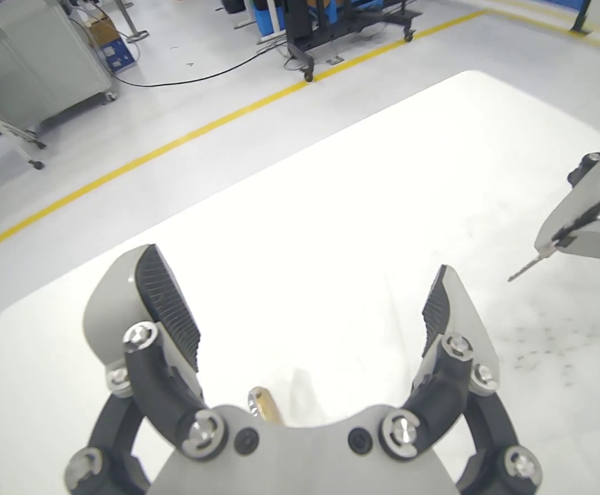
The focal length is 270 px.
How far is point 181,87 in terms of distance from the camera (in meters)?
2.288

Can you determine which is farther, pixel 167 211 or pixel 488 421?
pixel 167 211

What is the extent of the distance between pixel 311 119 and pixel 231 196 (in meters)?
1.502

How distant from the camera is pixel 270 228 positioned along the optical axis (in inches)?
15.78

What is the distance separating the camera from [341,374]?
281mm

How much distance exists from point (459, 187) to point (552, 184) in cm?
13.4

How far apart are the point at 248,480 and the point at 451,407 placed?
0.054 m

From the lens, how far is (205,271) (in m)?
0.377

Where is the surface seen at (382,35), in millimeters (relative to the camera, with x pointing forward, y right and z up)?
(2255, 708, 1819)

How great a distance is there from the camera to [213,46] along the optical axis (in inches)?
109.05

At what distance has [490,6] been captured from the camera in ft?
7.691

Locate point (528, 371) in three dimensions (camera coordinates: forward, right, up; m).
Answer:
(0.250, 0.232, -0.126)

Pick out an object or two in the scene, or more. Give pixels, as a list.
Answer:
- thin metal key (524, 268)

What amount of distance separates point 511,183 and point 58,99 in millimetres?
3248

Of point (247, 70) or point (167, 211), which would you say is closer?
point (167, 211)

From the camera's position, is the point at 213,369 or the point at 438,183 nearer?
the point at 213,369

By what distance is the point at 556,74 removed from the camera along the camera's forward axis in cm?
165.5

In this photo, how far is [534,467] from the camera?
0.198 ft
